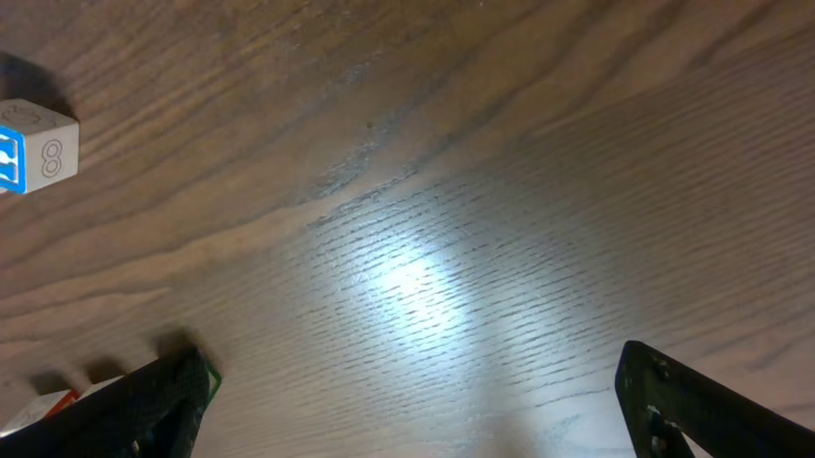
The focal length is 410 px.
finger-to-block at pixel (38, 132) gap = 0.198 m.
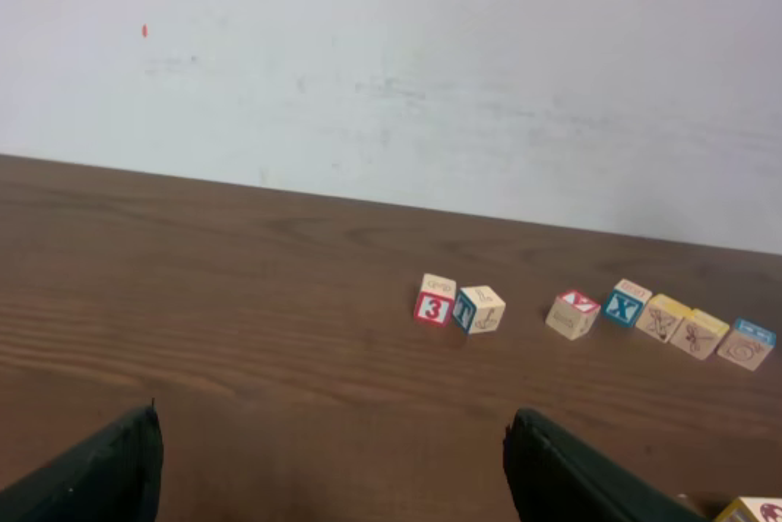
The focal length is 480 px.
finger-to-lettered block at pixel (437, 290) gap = 0.322 m.
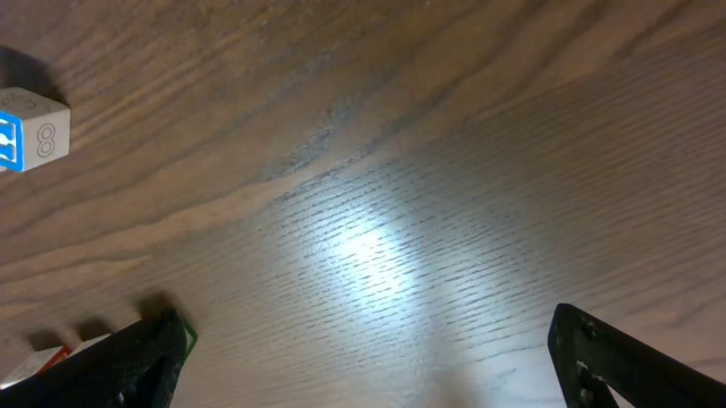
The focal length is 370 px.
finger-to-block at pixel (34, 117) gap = 0.199 m.
